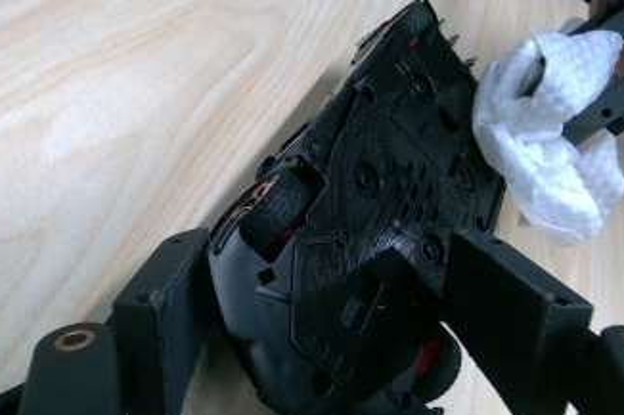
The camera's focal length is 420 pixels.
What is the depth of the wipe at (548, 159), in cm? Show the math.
True size ≈ 6.0 cm
Edges: (547, 36), (550, 238)
Apparent size = √((550 − 547)² + (238 − 36)²) = 202 px
Distance = focal length × true size ÷ apparent size = 420 × 6.0 ÷ 202 = 12.5 cm
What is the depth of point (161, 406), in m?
0.068
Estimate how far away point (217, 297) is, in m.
0.075
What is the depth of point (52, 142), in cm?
11.6
